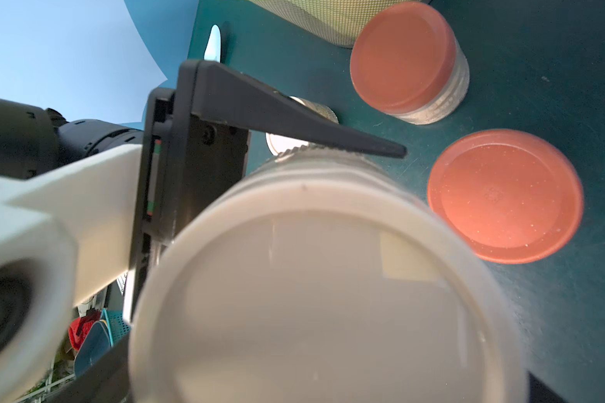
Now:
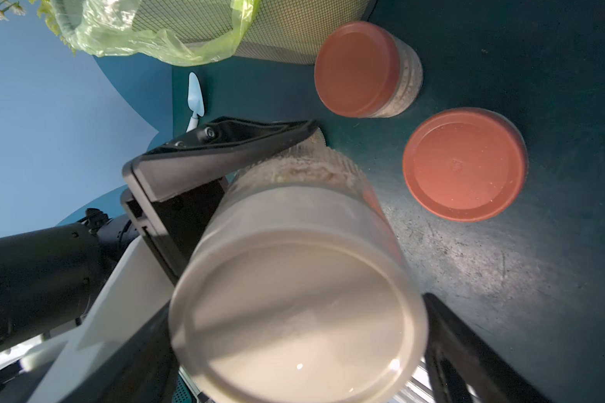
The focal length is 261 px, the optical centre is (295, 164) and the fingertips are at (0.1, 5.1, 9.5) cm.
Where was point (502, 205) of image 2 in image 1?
[539, 254]
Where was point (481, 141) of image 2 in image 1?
[532, 174]
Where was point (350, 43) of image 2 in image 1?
[404, 25]
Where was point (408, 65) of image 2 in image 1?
[459, 70]
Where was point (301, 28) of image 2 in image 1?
out of view
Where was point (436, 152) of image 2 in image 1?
[473, 173]
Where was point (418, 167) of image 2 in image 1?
[447, 185]
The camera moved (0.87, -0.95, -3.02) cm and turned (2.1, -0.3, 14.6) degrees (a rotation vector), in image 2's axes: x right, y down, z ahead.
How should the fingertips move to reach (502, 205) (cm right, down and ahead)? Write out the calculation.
Match in image 1: (539, 254)
Lens distortion: small
With the camera's turn undone = (539, 254) rotated by (-2.1, 0.3, -14.6) degrees = (560, 199)
Disparity in x = 560 − 502 = 58 px
Pixels from centre = 560 − 295 = 265 px
Depth = (focal length × move right − pixels from centre × move ahead) ÷ disparity = (261 × 0.87 − 265 × (-3.02)) ÷ 58 = (227.07 − (-800.3)) ÷ 58 = 1027.37 ÷ 58 = 17.7 cm
Right of the camera = (x − centre x) × depth ÷ focal length = (502 − 295) × 17.7 ÷ 261 = 14.0 cm
Down from the camera = (y − centre y) × depth ÷ focal length = (205 − 164) × 17.7 ÷ 261 = 2.8 cm
From the fingertips = (right, down, depth) − fingertips = (14.0, 2.8, 17.7) − (0.1, 5.1, 9.5) = (13.9, -2.3, 8.2) cm
If I closed now, would that point be between the fingertips? no
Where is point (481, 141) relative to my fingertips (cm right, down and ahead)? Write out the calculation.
Match in image 1: (532, 174)
Lens distortion: small
With the camera's turn undone = (532, 174) rotated by (-2.1, 0.3, -14.6) degrees = (530, 123)
Disparity in x = 530 − 481 = 49 px
Pixels from centre = 530 − 295 = 235 px
Depth = (focal length × move right − pixels from centre × move ahead) ÷ disparity = (261 × 0.87 − 235 × (-3.02)) ÷ 49 = (227.07 − (-709.7)) ÷ 49 = 936.77 ÷ 49 = 19.1 cm
Right of the camera = (x − centre x) × depth ÷ focal length = (481 − 295) × 19.1 ÷ 261 = 13.6 cm
Down from the camera = (y − centre y) × depth ÷ focal length = (141 − 164) × 19.1 ÷ 261 = -1.7 cm
From the fingertips = (right, down, depth) − fingertips = (13.6, -1.7, 19.1) − (0.1, 5.1, 9.5) = (13.5, -6.8, 9.6) cm
If I closed now, would that point be between the fingertips? no
